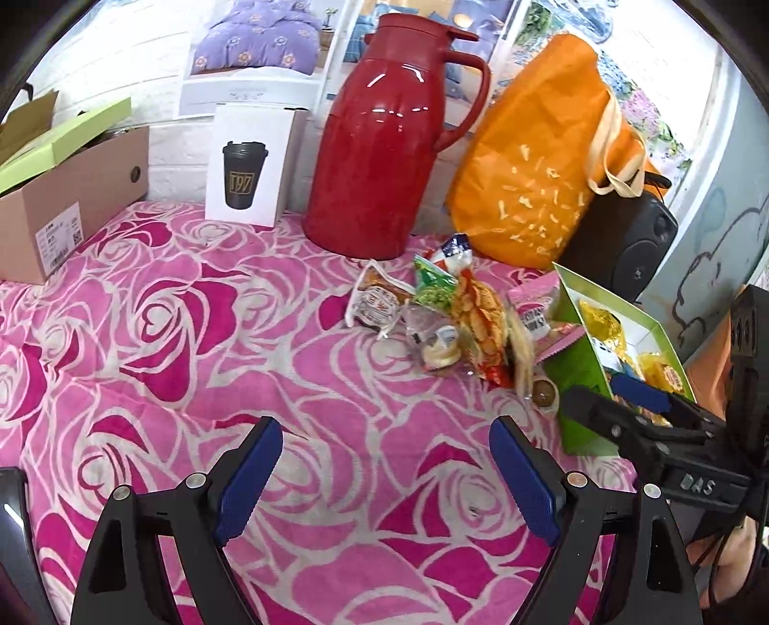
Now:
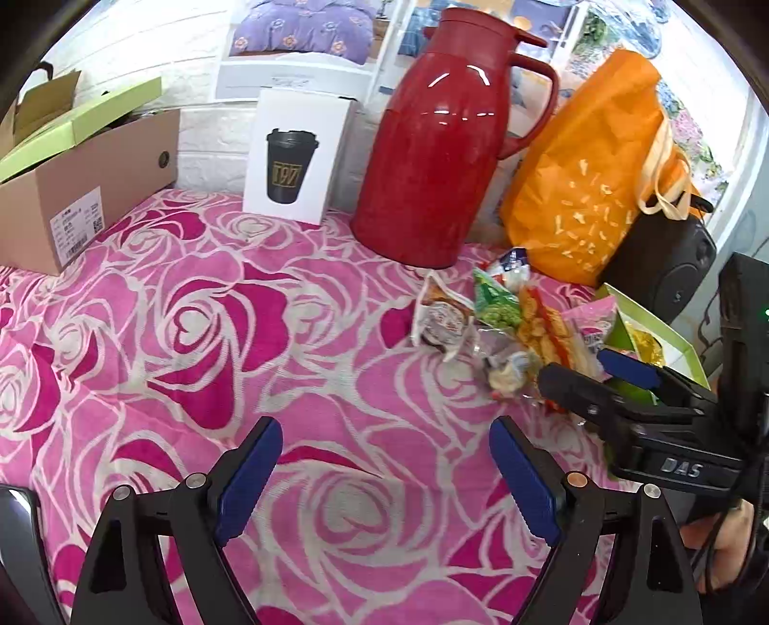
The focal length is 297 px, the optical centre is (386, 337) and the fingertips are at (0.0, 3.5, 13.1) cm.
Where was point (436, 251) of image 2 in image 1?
[381, 243]
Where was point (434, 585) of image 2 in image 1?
[366, 548]
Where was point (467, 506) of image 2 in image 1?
[398, 472]
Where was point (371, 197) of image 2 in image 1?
[319, 197]
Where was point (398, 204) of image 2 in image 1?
[343, 201]
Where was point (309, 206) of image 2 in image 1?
[263, 210]
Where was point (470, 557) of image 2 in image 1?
[403, 522]
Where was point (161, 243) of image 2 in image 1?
[133, 251]
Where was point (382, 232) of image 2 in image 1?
[330, 229]
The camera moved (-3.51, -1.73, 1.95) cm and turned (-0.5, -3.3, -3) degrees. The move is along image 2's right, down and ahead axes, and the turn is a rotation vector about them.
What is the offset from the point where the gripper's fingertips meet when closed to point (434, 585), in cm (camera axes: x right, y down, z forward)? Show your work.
Same point in image 1: (366, 548)
Lens distortion: too large to triangulate
Estimated depth ≈ 11.4 cm
Right of the camera ≈ 2.5 cm
Down from the camera ≈ 13.0 cm
Offset = (right, down, depth) − fingertips = (2.5, 13.0, 11.4) − (0.0, 3.5, 13.1) = (2.5, 9.5, -1.7) cm
Between the fingers? no
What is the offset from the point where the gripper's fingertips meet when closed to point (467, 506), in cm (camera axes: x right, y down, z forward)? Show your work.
Same point in image 1: (398, 472)
Lens distortion: too large to triangulate
Estimated depth ≈ 14.9 cm
Right of the camera ≈ 4.8 cm
Down from the camera ≈ 9.8 cm
Offset = (right, down, depth) − fingertips = (4.8, 9.8, 14.9) − (0.0, 3.5, 13.1) = (4.8, 6.3, 1.8) cm
Between the fingers? no
